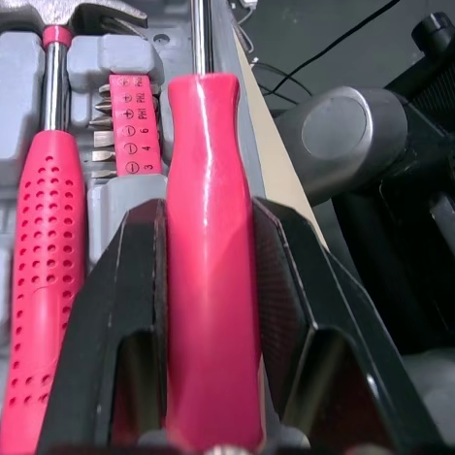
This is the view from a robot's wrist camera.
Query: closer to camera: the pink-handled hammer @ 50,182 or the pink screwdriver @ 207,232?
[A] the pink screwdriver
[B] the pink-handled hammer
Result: [A]
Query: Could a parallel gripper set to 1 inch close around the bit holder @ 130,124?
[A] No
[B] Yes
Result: [B]
